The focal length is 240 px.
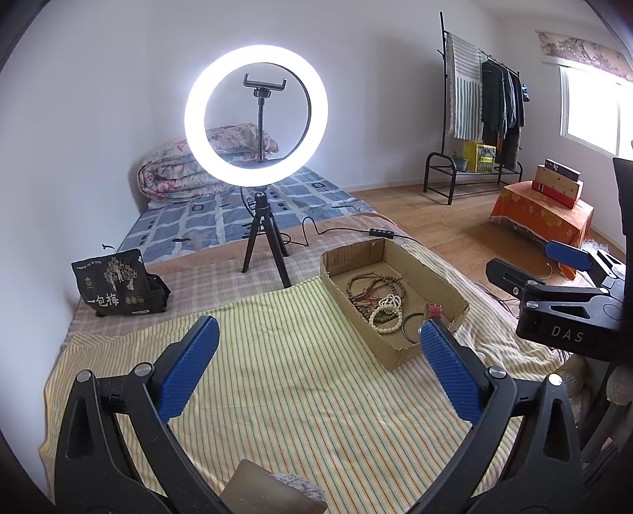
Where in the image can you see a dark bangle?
(412,330)

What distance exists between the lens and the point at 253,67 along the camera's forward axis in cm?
30.3

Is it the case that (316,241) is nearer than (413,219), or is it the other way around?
(316,241)

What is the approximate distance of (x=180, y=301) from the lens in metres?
0.461

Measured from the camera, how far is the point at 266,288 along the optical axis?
1.650 ft

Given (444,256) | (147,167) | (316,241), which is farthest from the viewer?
(444,256)

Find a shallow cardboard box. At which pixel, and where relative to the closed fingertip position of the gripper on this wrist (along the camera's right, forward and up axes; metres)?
(429, 283), offset (0.214, 0.296, -0.030)

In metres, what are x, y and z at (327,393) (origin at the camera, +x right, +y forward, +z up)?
(0.014, 0.298, -0.201)

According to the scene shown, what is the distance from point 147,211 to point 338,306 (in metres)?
1.144

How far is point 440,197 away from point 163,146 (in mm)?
2067

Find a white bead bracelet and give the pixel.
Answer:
(390,316)

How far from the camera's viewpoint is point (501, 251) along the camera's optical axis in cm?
113.8

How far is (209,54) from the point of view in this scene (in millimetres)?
1097

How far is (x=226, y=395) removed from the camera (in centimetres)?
28.8

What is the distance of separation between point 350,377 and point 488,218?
1.779 metres

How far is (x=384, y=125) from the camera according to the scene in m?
1.796

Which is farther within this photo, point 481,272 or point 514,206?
point 514,206

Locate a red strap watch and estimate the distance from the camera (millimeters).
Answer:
(434,310), 335 millimeters

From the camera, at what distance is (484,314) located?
0.383 metres

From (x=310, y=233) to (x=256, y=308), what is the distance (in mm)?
314

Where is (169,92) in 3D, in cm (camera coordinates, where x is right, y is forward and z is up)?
(-96.5, 112.9, 102.4)
